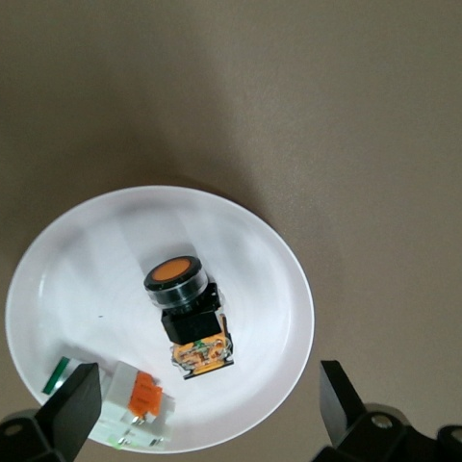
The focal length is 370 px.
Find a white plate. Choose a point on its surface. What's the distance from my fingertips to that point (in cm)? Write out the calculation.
Where the fingertips would meet: at (209, 368), depth ≈ 16.4 cm
White plate: at (79, 303), depth ≈ 23.2 cm
Ahead = object depth − fingertip depth = 23.2 − 16.4 = 6.8 cm
Right of the fingertips ≈ -8.6 cm
Down from the fingertips ≈ -1.5 cm
Distance = √(ahead² + right² + down²) = √(6.8² + (-8.6)² + (-1.5)²) = 11.1 cm
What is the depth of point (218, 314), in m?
0.22
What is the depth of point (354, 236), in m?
0.24
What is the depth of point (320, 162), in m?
0.22
